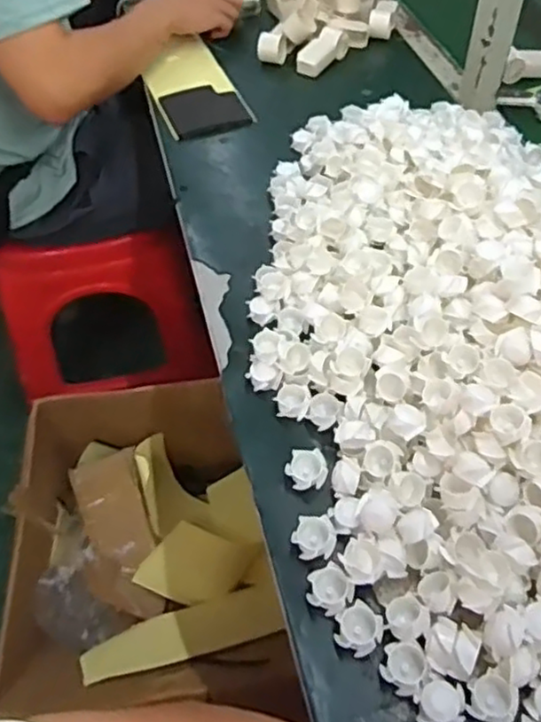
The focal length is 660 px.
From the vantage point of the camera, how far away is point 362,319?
1.901 ft

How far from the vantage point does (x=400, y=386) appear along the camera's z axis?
532 mm

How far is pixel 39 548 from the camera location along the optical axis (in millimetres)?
919

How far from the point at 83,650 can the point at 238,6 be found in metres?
0.943

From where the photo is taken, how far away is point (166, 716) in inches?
14.99

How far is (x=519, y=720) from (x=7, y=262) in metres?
0.979

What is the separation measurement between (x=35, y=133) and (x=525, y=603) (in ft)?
2.809

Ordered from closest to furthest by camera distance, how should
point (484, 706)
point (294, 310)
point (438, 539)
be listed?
1. point (484, 706)
2. point (438, 539)
3. point (294, 310)

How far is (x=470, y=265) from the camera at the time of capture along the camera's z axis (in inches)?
22.39

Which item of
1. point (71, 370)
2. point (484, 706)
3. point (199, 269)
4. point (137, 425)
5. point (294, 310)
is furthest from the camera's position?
point (71, 370)

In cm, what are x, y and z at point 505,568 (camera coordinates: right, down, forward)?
(16.0, 14.1, 45.1)

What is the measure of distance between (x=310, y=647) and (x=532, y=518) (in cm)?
17.9

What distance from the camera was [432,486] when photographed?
0.501 metres

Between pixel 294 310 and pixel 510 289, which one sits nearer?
pixel 510 289

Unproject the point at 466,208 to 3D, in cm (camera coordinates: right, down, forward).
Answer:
(18.2, -14.1, 59.8)

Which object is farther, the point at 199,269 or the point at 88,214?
the point at 88,214

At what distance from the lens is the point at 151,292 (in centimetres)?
125.1

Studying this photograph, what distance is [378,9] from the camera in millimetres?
981

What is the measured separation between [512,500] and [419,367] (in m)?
0.124

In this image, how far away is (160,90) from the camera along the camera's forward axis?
0.914 m

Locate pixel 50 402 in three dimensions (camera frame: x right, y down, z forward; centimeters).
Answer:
(-32.0, 5.9, 100.4)

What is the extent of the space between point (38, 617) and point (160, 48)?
790 mm

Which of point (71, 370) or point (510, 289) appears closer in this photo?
point (510, 289)
